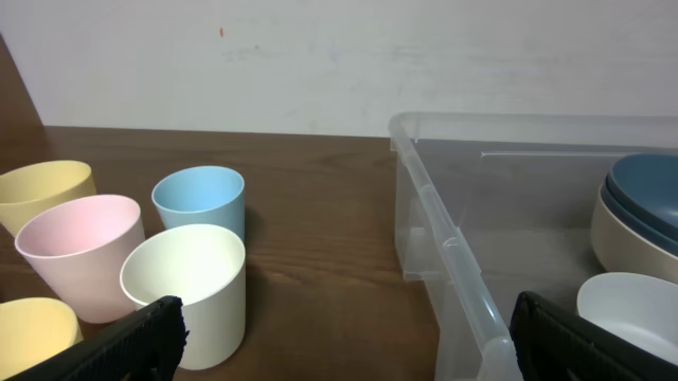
With respect to the gripper's fingertips, which is farther: the yellow bowl located at 38,321 or the container located at 502,174? The container.
To place the blue bowl located at 629,220 at the container located at 502,174, which direction across the image would it travel, left or right? Left.
Image-space vertical direction needed to move the blue bowl located at 629,220 onto the yellow bowl located at 38,321: up or down? Down.
